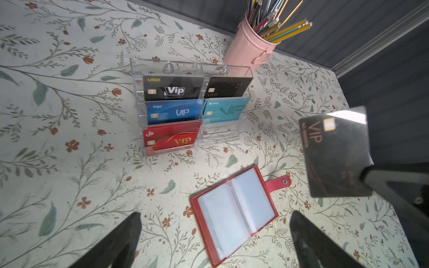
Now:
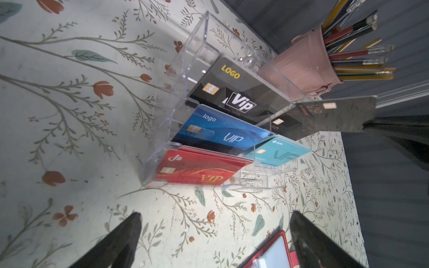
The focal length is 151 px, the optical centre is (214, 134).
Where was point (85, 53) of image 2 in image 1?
[106, 77]
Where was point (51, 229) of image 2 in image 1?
[103, 152]
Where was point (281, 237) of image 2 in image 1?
[253, 169]
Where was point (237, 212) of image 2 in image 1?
[211, 152]
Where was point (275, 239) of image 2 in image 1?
[247, 170]
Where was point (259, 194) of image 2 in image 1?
[231, 141]
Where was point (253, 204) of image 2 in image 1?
[225, 148]
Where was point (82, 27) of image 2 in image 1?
[102, 66]
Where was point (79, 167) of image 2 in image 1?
[111, 127]
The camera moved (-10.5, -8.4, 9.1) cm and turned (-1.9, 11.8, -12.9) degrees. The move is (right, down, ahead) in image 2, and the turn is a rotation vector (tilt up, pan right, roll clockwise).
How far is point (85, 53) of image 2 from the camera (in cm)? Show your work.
Same point in image 1: (106, 77)
Lens distortion: small, but non-square pixels can throw off triangulation
Depth ≈ 13.3 cm
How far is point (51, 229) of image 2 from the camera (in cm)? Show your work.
Same point in image 1: (103, 152)
Lens distortion: small, but non-square pixels can throw off triangulation
Depth ≈ 10.1 cm
